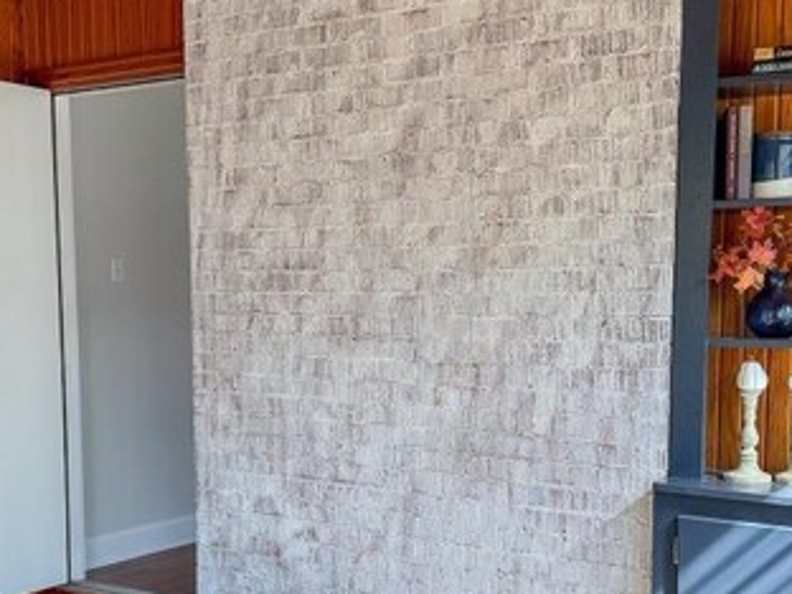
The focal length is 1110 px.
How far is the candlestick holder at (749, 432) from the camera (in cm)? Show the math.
Endpoints: (750, 359), (749, 487)
Real size ~ 32.5 cm
Size in the image = sqrt((750 - 749)**2 + (487 - 359)**2) = 128 px
Depth = focal length * real size / size in the image = 1110 * 32.5 / 128 = 281.8 cm
